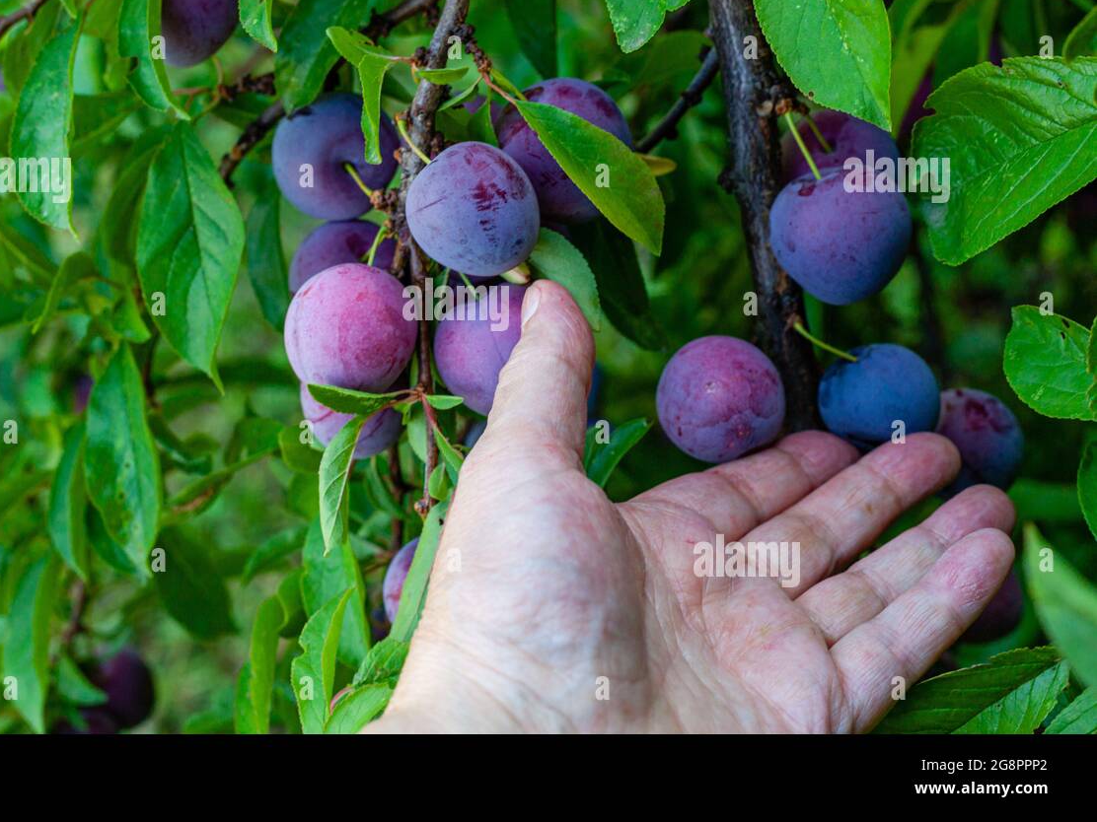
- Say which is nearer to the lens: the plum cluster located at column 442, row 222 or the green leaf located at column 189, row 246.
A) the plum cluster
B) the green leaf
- A
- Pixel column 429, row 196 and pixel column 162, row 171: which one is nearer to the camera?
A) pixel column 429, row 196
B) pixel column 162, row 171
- A
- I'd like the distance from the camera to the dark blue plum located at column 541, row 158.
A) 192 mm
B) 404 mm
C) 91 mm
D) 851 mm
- B
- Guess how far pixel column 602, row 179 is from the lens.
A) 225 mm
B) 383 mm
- B
